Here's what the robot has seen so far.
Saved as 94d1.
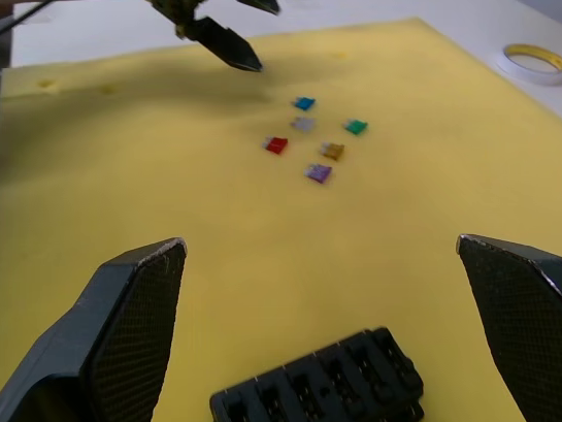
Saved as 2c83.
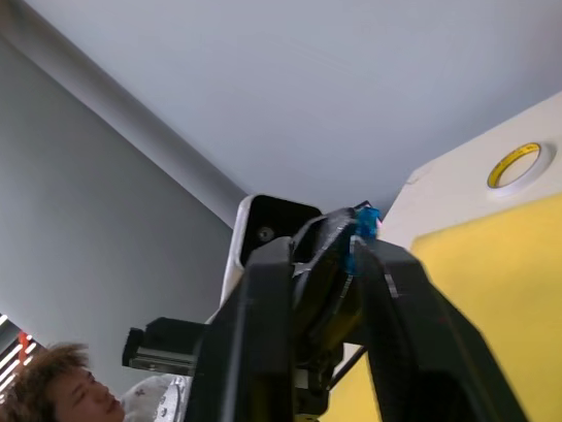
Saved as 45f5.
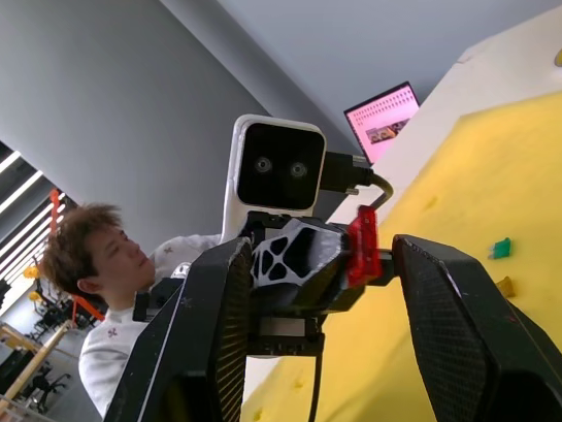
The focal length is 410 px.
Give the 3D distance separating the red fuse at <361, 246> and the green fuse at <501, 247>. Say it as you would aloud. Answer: three hundred three millimetres
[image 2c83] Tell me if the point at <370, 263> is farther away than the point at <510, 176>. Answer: nope
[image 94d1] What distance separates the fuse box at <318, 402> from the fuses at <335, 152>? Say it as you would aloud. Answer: two hundred seventeen millimetres
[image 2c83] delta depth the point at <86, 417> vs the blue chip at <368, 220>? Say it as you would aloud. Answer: eight hundred eleven millimetres
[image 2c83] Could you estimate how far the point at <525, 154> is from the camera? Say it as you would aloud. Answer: five hundred ninety-five millimetres
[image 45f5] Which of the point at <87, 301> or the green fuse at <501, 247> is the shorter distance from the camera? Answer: the green fuse at <501, 247>
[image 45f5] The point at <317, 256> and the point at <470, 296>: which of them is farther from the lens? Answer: the point at <317, 256>
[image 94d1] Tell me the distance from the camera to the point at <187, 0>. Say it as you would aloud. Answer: three hundred thirty-nine millimetres
